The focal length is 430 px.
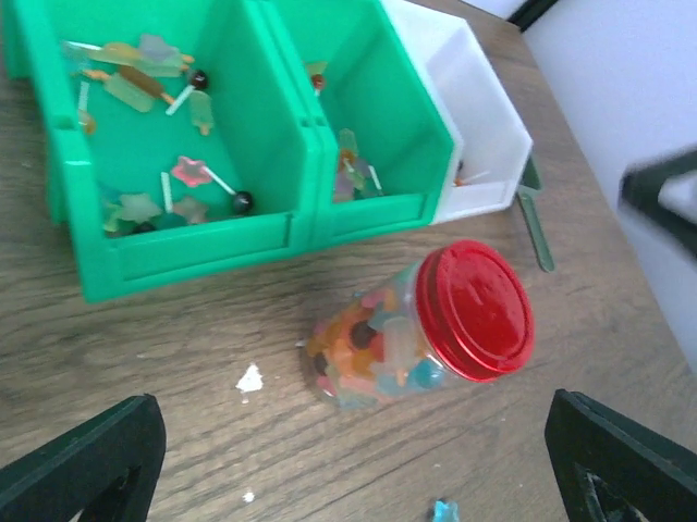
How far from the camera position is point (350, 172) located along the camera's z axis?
0.34 metres

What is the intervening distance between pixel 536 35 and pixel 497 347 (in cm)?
76.0

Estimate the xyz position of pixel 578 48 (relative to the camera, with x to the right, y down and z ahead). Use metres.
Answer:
(0.370, -0.355, 0.691)

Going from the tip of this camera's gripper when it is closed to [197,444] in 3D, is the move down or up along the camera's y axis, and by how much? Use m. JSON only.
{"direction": "down", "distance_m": 0.057}

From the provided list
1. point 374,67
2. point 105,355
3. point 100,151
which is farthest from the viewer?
point 374,67

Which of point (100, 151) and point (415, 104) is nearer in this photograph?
point (100, 151)

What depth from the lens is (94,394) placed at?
0.20m

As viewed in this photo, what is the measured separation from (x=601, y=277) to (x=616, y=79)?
33.7 centimetres

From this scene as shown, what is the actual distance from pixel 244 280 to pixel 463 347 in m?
0.15

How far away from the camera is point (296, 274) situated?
0.944 feet

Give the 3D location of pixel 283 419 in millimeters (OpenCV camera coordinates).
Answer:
(-40, 89, 245)

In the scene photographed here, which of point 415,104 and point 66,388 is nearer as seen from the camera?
point 66,388

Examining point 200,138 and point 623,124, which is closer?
point 200,138

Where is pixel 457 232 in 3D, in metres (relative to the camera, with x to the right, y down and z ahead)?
(0.100, -0.031, 0.406)

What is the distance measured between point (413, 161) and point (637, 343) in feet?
1.32

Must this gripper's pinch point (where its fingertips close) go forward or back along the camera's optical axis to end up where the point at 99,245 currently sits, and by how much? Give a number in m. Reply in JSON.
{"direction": "forward", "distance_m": 0.083}

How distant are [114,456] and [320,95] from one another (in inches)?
13.41

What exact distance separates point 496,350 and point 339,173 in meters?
0.19

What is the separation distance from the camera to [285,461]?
23.6 cm

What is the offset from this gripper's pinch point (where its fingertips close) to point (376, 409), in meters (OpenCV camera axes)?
(0.015, 0.061, 0.186)

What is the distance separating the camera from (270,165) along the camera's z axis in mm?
254

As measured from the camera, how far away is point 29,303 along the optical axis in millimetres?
198

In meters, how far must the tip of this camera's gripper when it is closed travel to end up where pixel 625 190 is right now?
0.13

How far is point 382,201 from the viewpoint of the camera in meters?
0.29

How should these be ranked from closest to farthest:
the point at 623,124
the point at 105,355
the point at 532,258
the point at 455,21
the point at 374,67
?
the point at 105,355, the point at 374,67, the point at 455,21, the point at 532,258, the point at 623,124

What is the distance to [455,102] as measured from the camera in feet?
1.38

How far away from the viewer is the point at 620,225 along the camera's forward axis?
0.64 m
